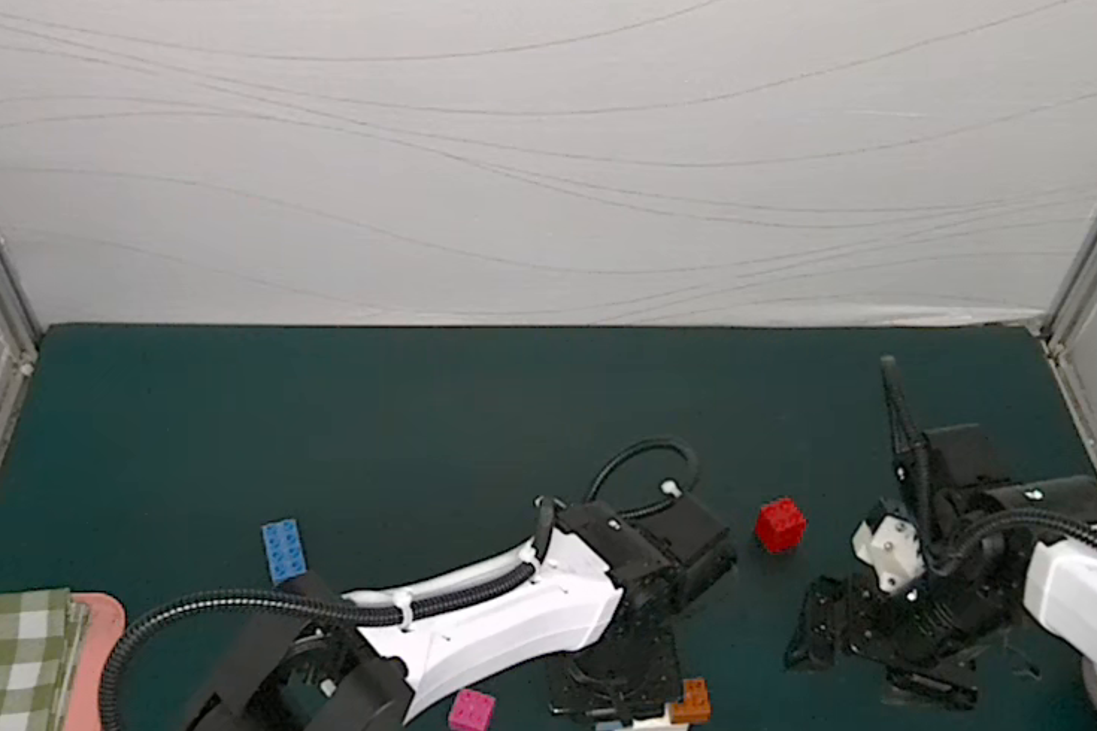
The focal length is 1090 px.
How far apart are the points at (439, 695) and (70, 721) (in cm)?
51.0
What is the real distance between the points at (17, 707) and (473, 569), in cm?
54.3
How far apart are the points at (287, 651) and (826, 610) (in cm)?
42.2
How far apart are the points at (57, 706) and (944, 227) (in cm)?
99.9
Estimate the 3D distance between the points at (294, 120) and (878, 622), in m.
0.711
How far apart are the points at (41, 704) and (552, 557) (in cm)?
53.9
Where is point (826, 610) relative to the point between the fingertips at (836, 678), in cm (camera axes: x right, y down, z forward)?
-2.8, -6.4, -6.8
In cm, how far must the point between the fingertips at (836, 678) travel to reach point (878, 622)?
10.4
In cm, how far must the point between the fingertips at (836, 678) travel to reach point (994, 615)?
18.8
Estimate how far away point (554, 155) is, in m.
1.113
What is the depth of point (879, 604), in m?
0.778
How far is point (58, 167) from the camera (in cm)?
111.0
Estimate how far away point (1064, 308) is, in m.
1.235
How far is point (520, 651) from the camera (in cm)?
61.4
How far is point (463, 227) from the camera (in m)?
1.163
